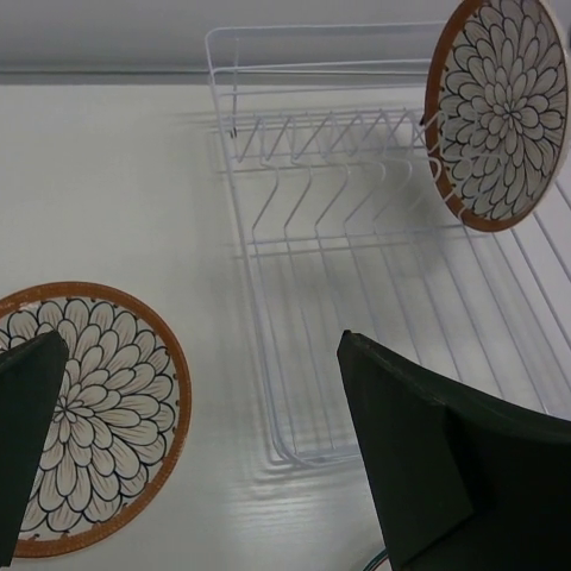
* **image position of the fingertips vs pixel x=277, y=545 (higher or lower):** Higher.
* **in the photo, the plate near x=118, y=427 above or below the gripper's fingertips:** Below.
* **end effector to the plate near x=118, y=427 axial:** 2.8 inches.
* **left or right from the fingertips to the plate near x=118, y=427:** Left.
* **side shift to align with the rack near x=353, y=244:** Right by 5.7 inches.
